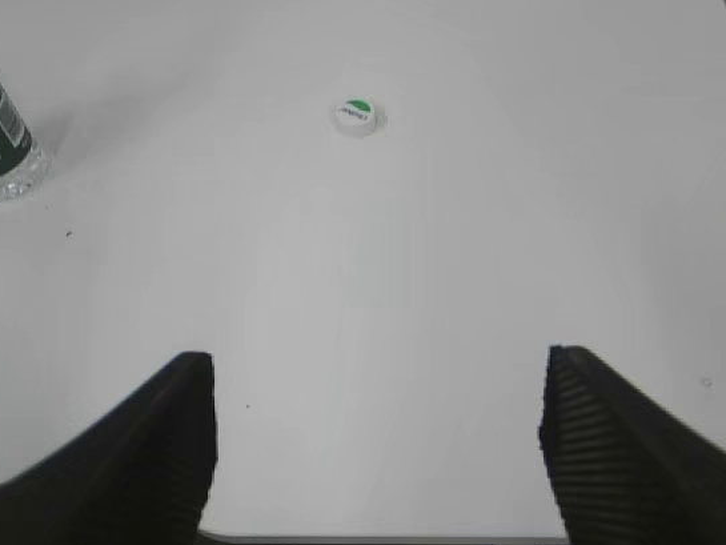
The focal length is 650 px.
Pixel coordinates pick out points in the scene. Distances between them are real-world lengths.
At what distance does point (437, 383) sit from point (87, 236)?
242mm

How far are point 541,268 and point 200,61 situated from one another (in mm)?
312

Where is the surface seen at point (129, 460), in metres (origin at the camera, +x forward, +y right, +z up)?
(0.086, -0.030, -0.024)

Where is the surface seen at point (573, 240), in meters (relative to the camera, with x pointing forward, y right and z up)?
(0.439, 0.143, 0.022)

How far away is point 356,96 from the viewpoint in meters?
0.51

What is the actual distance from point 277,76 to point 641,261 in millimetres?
305

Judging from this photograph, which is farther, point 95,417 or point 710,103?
point 710,103

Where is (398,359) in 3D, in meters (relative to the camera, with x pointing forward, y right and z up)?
(0.388, 0.021, -0.051)

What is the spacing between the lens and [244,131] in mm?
486

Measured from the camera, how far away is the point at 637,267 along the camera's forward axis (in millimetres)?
428

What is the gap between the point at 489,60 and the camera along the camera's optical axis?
21.16 inches

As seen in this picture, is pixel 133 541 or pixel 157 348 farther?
pixel 157 348

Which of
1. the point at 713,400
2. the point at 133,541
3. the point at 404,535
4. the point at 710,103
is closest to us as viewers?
the point at 133,541

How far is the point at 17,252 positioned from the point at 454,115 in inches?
12.47

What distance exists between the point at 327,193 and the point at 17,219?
200mm

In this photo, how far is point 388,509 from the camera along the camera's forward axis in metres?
0.34

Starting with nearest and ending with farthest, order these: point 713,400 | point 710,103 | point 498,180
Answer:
point 713,400 → point 498,180 → point 710,103

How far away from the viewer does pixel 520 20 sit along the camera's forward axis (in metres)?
0.57

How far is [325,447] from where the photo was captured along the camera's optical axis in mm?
359

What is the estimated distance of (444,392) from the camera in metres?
0.38

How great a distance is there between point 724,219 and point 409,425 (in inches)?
10.71

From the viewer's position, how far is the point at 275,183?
0.46 m

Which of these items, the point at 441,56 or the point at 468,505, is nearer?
the point at 468,505
